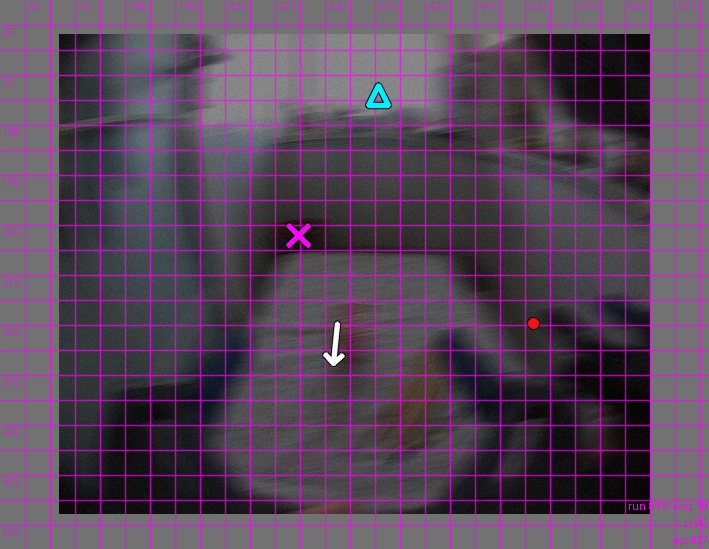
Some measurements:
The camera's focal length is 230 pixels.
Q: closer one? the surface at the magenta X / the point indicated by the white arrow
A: the point indicated by the white arrow
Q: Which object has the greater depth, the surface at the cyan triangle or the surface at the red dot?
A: the surface at the cyan triangle
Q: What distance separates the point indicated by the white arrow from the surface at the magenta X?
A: 29 inches
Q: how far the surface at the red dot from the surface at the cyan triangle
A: 72 inches
